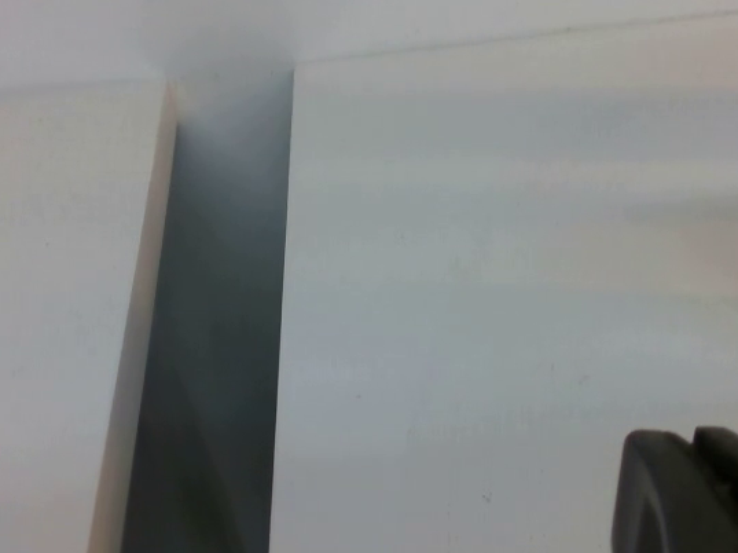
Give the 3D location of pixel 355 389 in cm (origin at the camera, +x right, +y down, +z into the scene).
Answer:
(-0.6, 4.8, 34.7)

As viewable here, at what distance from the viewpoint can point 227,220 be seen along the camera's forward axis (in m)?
0.713

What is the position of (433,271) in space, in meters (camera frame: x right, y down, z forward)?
(0.032, -0.002, 0.405)

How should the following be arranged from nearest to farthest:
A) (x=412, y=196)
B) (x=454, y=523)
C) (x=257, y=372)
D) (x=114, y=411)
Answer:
(x=454, y=523)
(x=114, y=411)
(x=412, y=196)
(x=257, y=372)

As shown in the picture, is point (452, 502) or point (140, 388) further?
point (140, 388)

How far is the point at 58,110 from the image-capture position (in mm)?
600

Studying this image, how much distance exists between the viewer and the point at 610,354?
350 mm

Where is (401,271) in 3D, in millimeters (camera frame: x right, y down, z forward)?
(16, -2, 407)

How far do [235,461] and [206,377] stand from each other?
0.130 meters

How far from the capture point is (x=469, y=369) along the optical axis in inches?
13.83

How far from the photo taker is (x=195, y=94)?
0.638 meters

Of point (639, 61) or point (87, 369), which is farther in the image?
point (639, 61)

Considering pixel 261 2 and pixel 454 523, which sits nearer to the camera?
pixel 454 523

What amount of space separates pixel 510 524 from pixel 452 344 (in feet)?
0.303

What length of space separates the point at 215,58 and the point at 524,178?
10.92 inches

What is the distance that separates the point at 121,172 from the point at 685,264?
336 mm

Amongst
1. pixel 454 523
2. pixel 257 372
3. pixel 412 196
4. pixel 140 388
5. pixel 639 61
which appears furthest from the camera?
pixel 257 372

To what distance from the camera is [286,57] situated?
2.027 ft

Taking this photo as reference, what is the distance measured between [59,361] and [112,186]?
0.156 metres

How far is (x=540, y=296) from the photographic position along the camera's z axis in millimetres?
382

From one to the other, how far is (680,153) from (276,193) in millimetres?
340

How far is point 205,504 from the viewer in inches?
37.29

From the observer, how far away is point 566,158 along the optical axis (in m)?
0.471
